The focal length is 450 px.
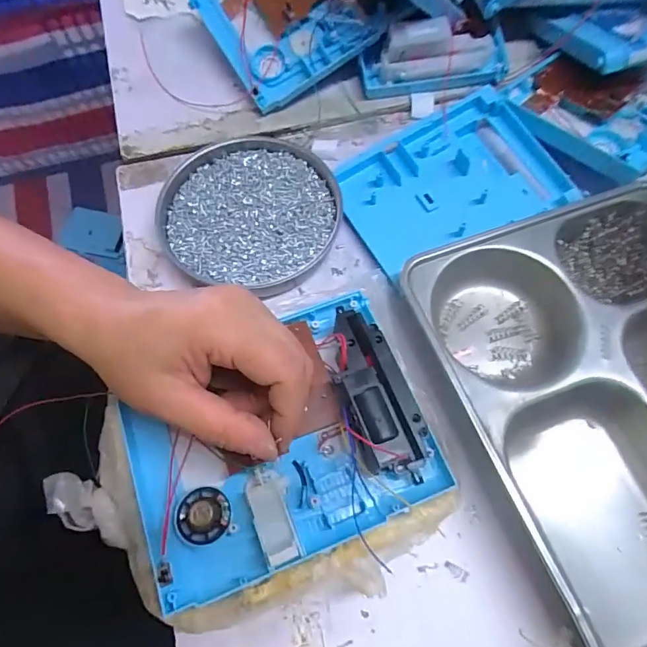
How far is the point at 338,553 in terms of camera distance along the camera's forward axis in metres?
0.238

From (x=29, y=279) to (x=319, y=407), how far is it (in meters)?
0.179

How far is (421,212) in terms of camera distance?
14.10 inches

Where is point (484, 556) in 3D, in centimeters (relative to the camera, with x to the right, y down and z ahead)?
(9.7, 14.0, 27.5)

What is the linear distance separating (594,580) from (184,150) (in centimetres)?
42.3

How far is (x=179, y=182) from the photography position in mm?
367

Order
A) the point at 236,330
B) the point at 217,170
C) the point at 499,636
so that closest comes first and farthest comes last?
1. the point at 236,330
2. the point at 499,636
3. the point at 217,170

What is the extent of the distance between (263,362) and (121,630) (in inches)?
12.03

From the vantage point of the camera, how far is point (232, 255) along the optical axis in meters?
0.343

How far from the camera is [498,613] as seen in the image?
263 mm

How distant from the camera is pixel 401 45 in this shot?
14.85 inches

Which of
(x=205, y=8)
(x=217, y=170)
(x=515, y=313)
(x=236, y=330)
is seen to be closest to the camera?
(x=236, y=330)

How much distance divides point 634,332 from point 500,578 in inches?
7.32

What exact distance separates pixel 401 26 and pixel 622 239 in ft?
0.815

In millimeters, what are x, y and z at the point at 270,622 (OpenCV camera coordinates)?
(-30, 170, 258)

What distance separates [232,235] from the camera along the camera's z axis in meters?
0.350

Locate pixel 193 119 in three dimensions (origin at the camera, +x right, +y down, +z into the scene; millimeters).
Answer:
(-115, -181, 402)

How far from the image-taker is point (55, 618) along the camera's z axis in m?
0.346

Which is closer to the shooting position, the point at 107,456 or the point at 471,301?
the point at 107,456

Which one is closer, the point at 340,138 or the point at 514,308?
the point at 514,308

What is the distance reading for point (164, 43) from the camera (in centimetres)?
43.2

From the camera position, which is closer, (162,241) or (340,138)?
(162,241)

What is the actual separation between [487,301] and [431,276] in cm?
5.2
